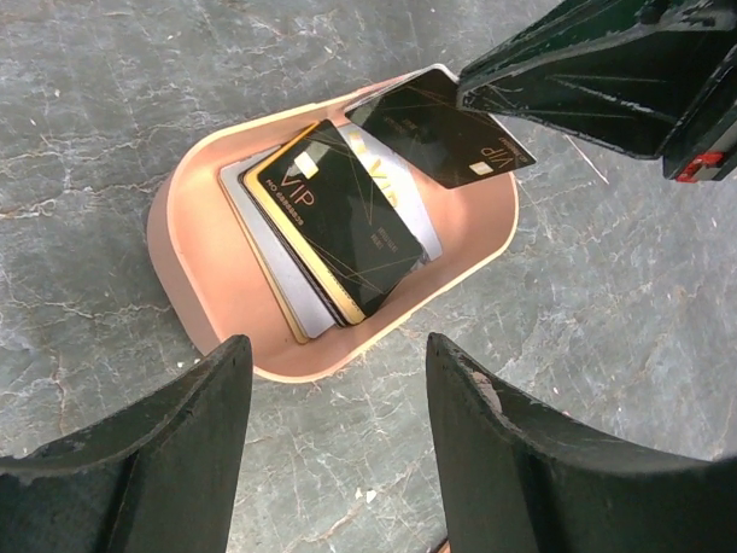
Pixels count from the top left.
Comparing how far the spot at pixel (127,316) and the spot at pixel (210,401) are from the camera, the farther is the spot at pixel (127,316).
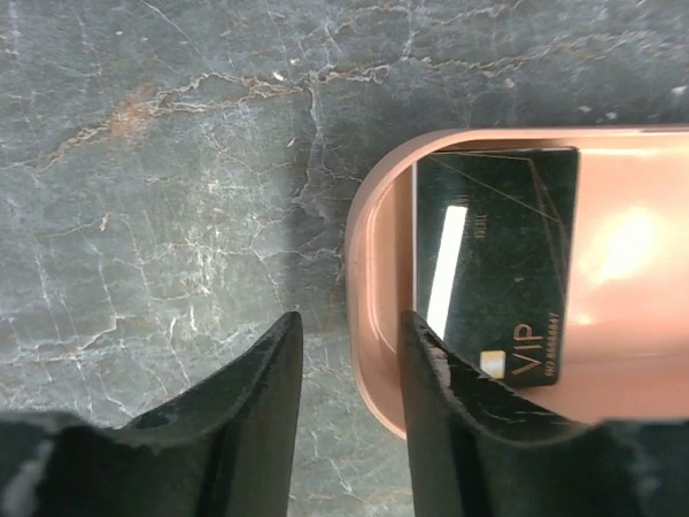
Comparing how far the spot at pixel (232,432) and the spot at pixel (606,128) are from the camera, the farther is the spot at pixel (606,128).
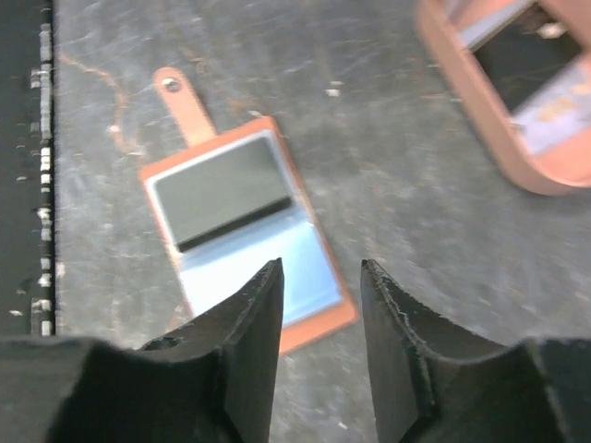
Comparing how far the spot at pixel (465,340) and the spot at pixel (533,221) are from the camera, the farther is the spot at pixel (533,221).
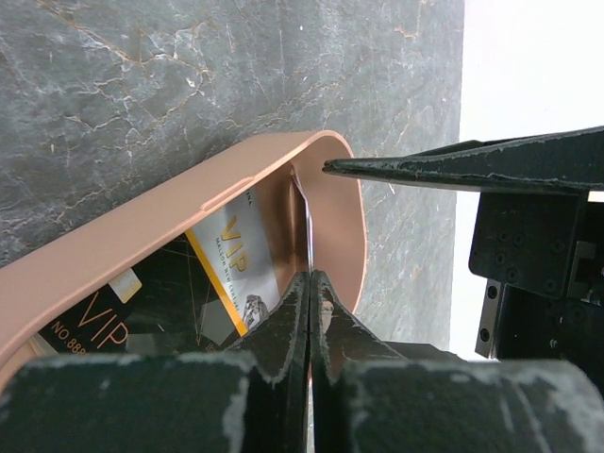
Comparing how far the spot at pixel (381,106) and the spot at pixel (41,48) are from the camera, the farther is the spot at pixel (381,106).
